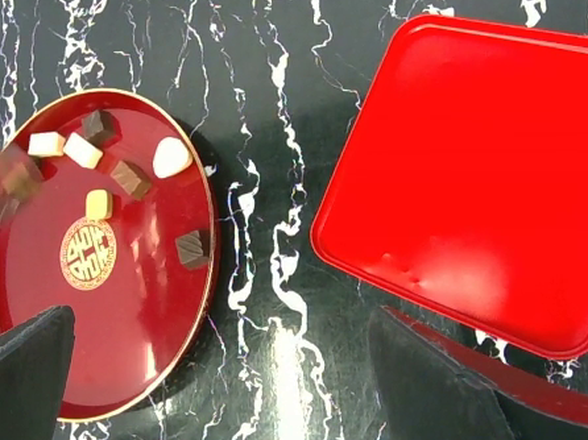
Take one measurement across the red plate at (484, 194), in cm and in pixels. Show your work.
Real size ~ 18.8 cm
Edge pixels: (445, 313), (563, 34)
Size in pixels = sqrt((563 - 445)**2 + (313 - 34)**2) = 303 px
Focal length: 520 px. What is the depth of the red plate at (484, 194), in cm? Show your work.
Depth = focal length * real size / size in pixels = 520 * 18.8 / 303 = 32.3 cm
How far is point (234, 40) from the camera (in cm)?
44.1
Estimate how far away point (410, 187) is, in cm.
35.3
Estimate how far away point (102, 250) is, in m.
0.479
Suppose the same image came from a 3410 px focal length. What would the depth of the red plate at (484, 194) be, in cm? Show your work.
Depth = focal length * real size / size in pixels = 3410 * 18.8 / 303 = 211.6 cm
